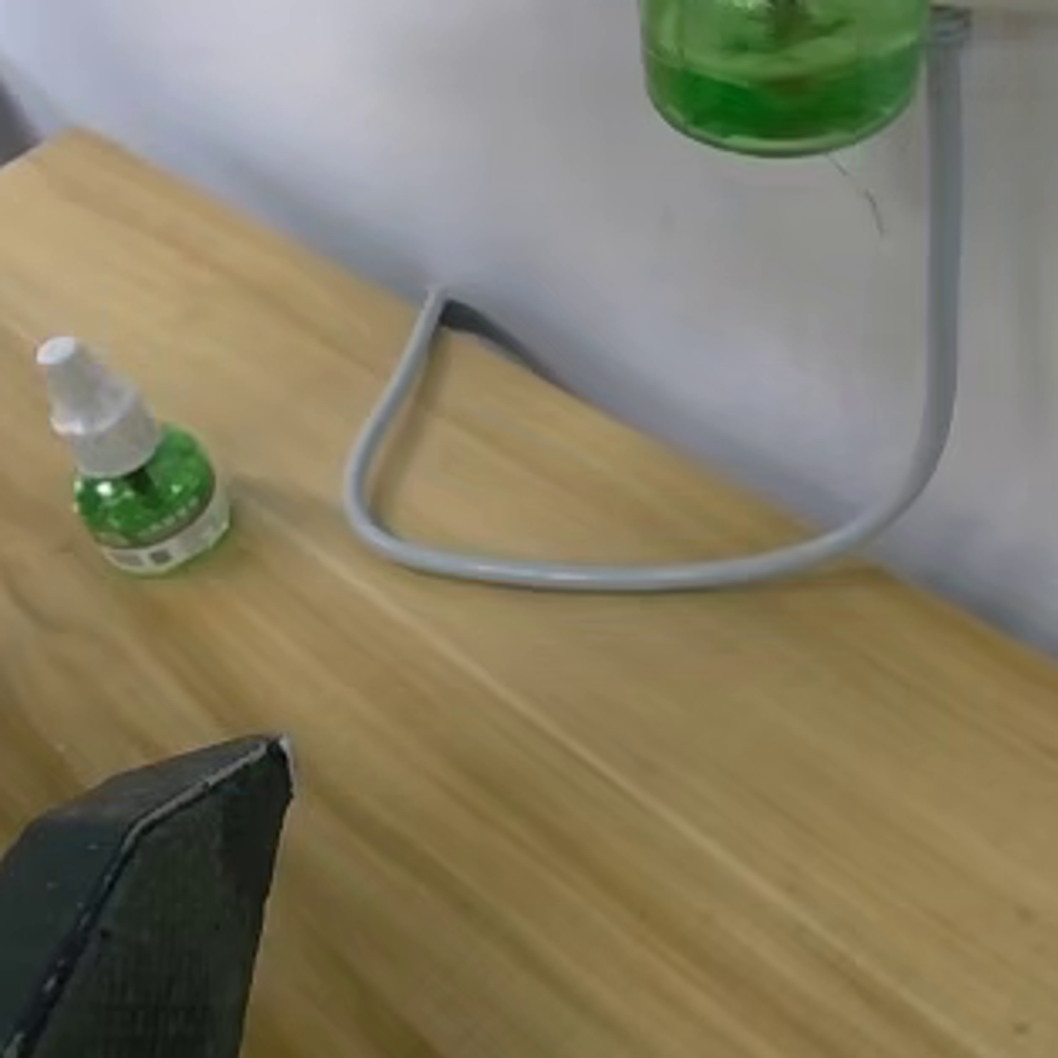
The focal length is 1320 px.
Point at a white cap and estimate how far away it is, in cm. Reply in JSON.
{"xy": [96, 412], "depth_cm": 40.5}
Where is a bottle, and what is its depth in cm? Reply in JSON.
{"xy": [149, 496], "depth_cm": 42.4}
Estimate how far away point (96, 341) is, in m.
0.529
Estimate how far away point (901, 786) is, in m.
0.335
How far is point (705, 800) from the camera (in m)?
0.344
